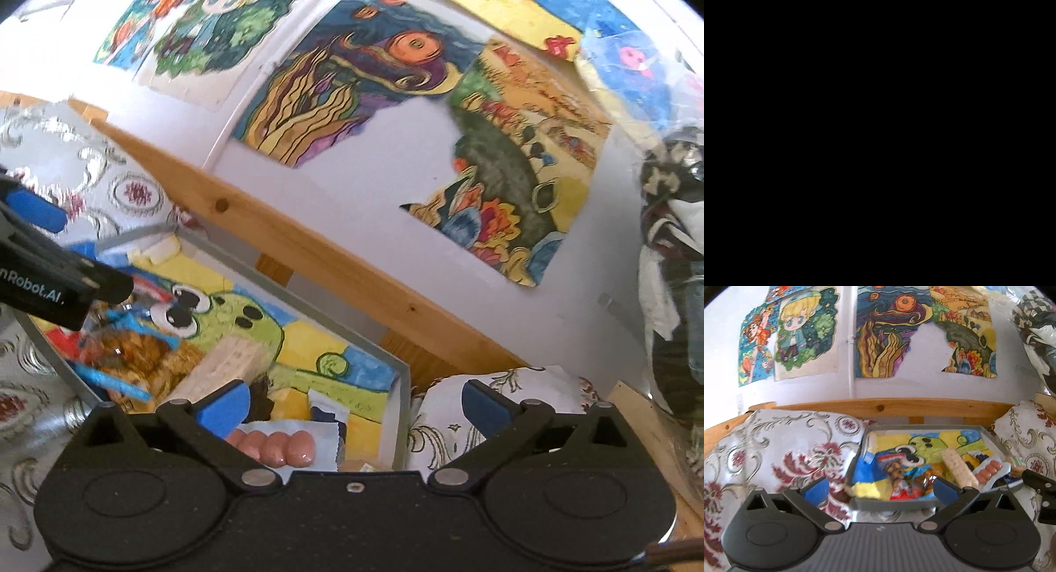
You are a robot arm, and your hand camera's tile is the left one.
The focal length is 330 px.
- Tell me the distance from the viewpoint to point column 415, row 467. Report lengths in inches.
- 8.9 inches
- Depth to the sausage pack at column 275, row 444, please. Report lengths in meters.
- 0.190 meters
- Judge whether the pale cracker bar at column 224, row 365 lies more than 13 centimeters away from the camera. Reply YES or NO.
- YES
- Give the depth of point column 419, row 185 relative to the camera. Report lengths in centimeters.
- 44.2 centimeters
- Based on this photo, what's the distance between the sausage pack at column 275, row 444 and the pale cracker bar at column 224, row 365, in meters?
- 0.079 meters
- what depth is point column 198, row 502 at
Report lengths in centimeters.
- 4.2 centimeters
